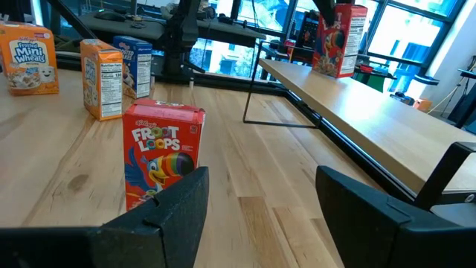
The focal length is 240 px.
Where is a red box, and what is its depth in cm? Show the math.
Pixel: (162, 126)
Edge pixels: (124, 154), (197, 154)
Size in the image = 197 - 124 = 73 px
Actual size ≈ 7.2 cm
Distance = focal length × actual size / size in the image = 240 × 7.2 / 73 = 23.7 cm
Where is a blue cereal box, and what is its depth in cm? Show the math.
Pixel: (136, 48)
Edge pixels: (132, 37), (132, 97)
Size in the image = 97 - 37 = 60 px
Actual size ≈ 12.8 cm
Distance = focal length × actual size / size in the image = 240 × 12.8 / 60 = 51.2 cm
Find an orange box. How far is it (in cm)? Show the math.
Pixel: (101, 58)
Edge pixels: (101, 41), (101, 120)
Size in the image = 120 - 41 = 79 px
Actual size ≈ 13.5 cm
Distance = focal length × actual size / size in the image = 240 × 13.5 / 79 = 41.0 cm
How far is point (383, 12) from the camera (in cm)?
358.8
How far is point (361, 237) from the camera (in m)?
0.072
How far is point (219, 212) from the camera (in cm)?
30.0
